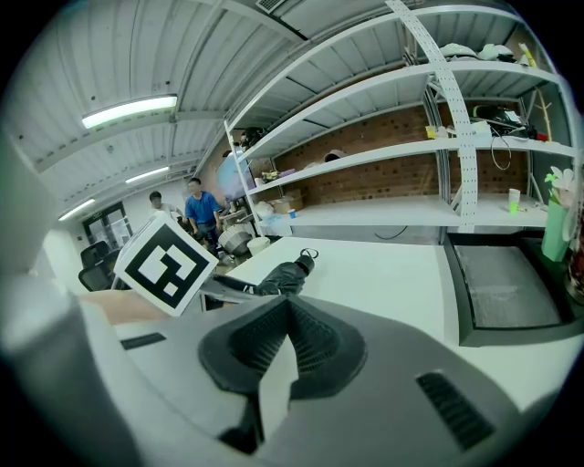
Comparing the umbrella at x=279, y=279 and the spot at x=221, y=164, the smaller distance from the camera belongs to the umbrella at x=279, y=279.
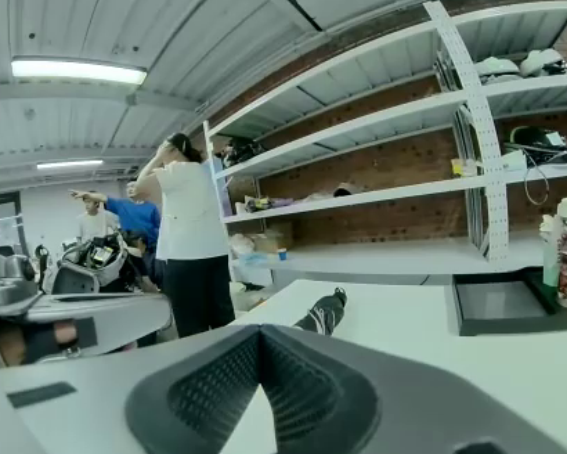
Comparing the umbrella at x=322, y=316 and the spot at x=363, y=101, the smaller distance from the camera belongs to the umbrella at x=322, y=316.
